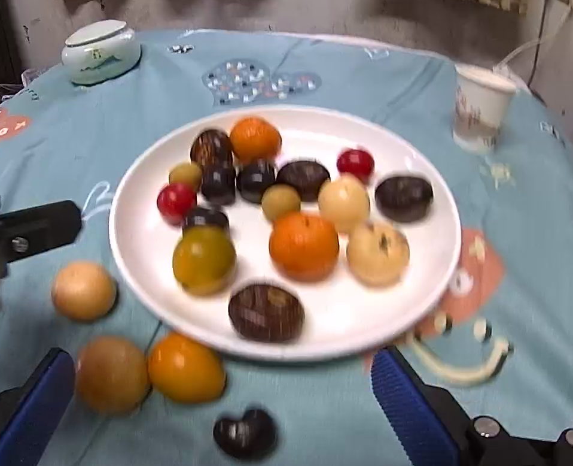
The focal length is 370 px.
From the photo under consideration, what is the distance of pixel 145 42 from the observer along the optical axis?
587 mm

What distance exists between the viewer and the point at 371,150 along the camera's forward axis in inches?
12.88

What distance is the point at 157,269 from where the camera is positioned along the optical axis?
0.777 ft

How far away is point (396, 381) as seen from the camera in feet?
0.328

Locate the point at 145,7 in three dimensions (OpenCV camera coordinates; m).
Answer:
(-0.460, -0.804, 1.049)

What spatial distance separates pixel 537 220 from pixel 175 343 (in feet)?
1.034

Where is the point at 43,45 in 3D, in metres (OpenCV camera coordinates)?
(-1.028, -0.854, 1.209)

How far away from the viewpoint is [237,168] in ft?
1.022

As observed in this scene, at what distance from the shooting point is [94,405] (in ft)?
0.522

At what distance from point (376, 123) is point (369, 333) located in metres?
0.271

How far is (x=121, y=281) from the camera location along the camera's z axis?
0.241 meters

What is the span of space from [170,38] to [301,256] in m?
0.603

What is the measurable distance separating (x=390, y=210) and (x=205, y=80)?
34.2 centimetres

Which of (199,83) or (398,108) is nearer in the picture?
(398,108)

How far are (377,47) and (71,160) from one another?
51.3 cm

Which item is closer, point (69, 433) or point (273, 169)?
point (69, 433)

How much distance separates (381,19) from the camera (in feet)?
3.095

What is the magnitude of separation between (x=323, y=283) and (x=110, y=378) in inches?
5.67

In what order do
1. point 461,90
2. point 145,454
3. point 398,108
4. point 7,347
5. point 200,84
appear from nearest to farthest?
point 145,454 → point 7,347 → point 461,90 → point 398,108 → point 200,84

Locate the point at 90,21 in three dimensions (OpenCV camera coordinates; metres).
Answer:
(-0.723, -0.842, 1.112)

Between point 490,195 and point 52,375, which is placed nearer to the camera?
point 52,375

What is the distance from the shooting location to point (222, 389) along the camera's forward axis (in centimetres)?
18.2

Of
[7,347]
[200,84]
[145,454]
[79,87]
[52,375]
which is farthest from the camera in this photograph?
[79,87]
